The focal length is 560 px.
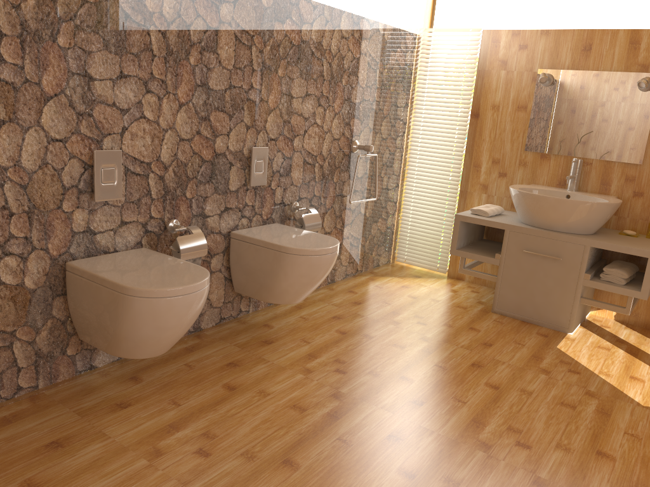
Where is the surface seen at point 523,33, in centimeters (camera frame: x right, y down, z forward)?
(128, -136, 364)

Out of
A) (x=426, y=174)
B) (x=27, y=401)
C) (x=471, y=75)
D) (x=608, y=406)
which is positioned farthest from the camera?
(x=426, y=174)

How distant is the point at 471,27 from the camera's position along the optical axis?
3.97 m

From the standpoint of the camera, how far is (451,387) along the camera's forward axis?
251 cm

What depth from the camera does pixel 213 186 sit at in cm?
270

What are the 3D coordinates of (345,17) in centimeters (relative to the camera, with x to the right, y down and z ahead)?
(12, -131, 327)

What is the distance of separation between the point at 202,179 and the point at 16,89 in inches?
35.7

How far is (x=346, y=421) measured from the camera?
7.13 feet

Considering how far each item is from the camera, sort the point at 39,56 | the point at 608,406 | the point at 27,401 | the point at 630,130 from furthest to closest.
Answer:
the point at 630,130
the point at 608,406
the point at 27,401
the point at 39,56

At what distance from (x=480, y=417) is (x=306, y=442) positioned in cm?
75

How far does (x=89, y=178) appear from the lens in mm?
2165

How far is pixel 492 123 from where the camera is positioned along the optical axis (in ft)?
12.6

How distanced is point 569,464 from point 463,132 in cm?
252

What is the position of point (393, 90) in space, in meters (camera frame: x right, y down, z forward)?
(0.48, -1.06, 3.89)

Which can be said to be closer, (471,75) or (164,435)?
(164,435)

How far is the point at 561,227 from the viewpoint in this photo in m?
3.25

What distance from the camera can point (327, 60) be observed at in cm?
322

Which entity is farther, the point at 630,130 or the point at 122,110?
the point at 630,130

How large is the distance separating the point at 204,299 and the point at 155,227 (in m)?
0.53

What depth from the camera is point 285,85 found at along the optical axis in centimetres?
297

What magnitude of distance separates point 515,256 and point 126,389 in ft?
7.56

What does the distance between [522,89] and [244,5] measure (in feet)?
6.54

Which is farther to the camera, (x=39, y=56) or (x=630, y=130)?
(x=630, y=130)
